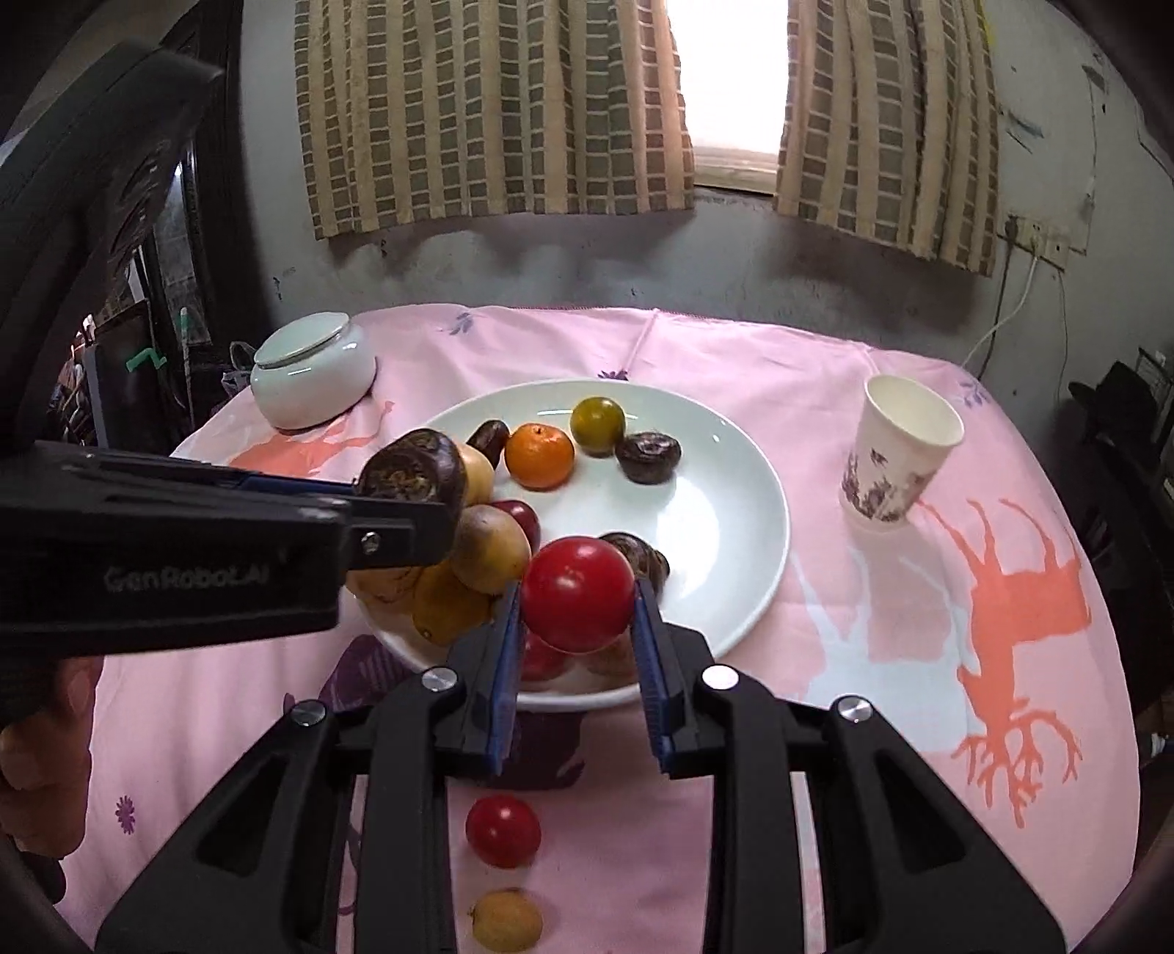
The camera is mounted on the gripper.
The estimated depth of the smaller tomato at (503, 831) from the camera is 13.0 cm.
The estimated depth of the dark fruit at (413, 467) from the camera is 13.6 cm.
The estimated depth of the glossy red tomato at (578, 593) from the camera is 10.5 cm.
